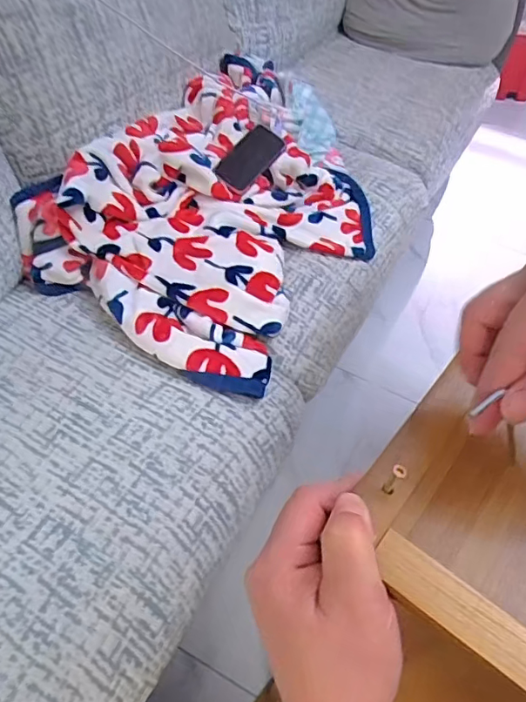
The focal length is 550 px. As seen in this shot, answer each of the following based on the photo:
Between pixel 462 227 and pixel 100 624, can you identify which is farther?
pixel 462 227

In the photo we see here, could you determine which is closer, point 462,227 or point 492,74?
point 492,74

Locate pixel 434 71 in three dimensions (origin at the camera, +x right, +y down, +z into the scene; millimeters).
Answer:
(524, -854, 1672)

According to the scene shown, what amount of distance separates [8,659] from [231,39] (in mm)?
1427

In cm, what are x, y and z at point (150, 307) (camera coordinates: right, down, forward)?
(-19.2, -7.3, 93.7)

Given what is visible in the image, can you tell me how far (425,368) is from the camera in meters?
1.526

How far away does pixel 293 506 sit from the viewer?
0.244 meters

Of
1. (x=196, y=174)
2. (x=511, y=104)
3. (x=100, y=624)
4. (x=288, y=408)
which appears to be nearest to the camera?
(x=100, y=624)

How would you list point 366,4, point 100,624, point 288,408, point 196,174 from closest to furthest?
point 100,624
point 288,408
point 196,174
point 366,4

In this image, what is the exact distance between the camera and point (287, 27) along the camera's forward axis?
1540 mm

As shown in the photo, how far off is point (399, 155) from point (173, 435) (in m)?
1.010

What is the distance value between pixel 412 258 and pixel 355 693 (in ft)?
5.599

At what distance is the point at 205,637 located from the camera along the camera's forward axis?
1072 mm

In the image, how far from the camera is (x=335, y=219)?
115.2cm

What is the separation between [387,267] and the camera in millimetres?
1213

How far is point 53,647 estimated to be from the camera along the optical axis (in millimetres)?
649

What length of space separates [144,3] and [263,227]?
18.85 inches

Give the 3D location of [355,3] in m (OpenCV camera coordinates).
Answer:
(0.287, -1.076, 1.698)

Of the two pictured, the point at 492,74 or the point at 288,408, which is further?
the point at 492,74

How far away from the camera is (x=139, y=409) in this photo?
850mm

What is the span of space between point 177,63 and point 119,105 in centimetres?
18.2

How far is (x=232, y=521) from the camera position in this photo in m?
0.811

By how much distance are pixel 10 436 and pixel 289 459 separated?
0.674 metres
